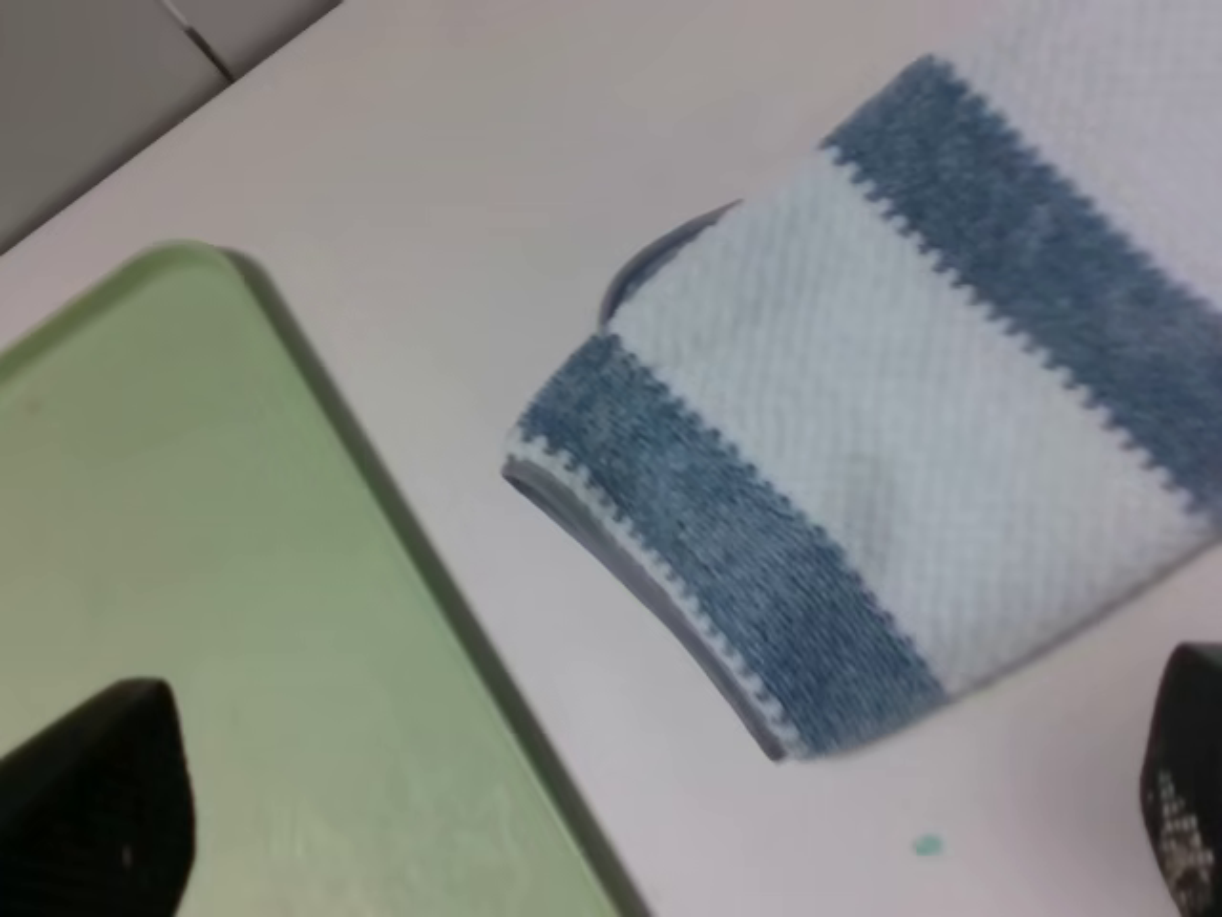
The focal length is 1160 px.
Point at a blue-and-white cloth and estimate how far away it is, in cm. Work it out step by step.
Pixel: (898, 428)
Edge pixels: (806, 161), (1130, 592)
Size in pixels = √((1130 − 806)² + (592 − 161)²) = 539 px
Real size ≈ 17.2 cm
Depth = focal length × real size ÷ size in pixels = 1160 × 17.2 ÷ 539 = 37.0 cm
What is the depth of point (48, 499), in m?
0.47
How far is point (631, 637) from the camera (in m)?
0.40
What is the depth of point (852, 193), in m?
0.39
